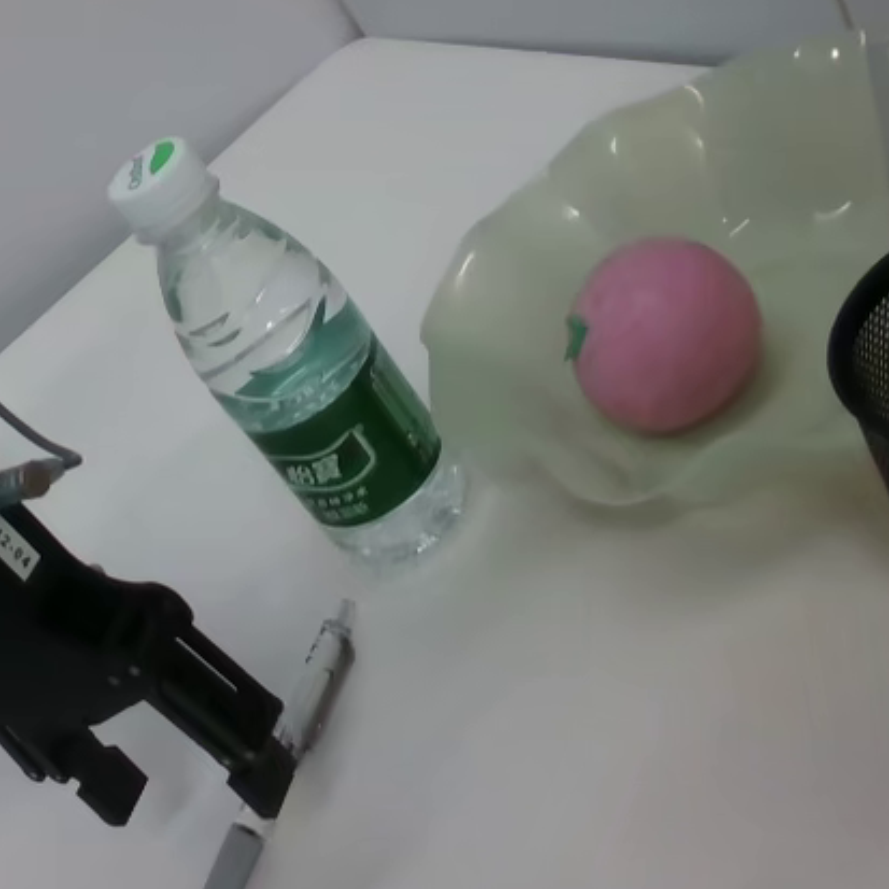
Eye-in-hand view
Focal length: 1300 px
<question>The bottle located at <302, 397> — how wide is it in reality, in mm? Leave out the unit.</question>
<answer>58</answer>
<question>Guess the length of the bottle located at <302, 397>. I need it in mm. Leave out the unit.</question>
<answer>179</answer>
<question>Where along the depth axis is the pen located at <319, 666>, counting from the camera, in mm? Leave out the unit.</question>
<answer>465</answer>
